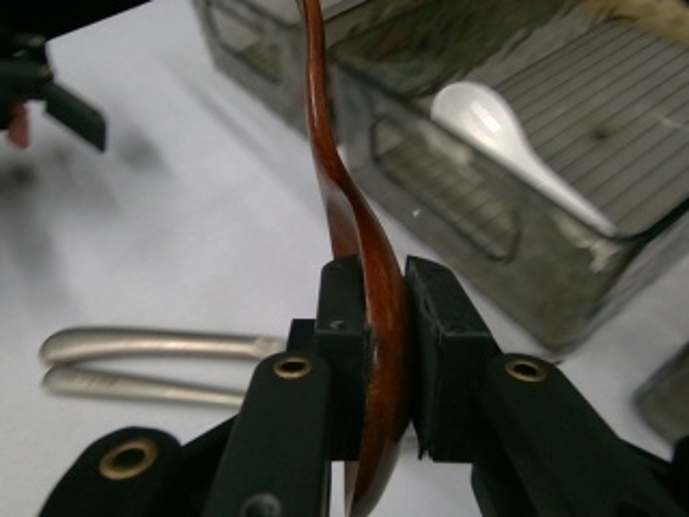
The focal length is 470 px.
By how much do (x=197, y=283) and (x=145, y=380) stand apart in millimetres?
54

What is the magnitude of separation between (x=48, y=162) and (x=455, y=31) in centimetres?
27.8

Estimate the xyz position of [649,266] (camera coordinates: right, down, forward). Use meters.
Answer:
(0.108, 0.003, 0.167)

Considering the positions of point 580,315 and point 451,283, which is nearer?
point 451,283

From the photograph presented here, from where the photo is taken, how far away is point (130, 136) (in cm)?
32.2

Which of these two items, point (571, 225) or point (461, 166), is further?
point (461, 166)

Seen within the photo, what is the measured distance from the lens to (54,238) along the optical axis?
0.27 m

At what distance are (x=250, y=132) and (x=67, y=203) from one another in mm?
123

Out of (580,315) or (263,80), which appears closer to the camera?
(580,315)

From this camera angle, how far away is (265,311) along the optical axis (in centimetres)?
22.1

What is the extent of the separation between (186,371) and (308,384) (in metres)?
0.16

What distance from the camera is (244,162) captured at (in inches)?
11.43

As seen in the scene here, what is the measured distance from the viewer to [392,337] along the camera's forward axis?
8.0cm

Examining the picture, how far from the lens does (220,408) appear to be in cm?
19.5

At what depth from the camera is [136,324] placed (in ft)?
0.74

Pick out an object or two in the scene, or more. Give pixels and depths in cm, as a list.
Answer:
- wooden spoon (354, 205): 10.5 cm

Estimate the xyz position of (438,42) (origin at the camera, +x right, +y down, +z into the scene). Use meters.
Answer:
(0.054, -0.124, 0.269)

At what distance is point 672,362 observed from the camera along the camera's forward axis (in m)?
0.15
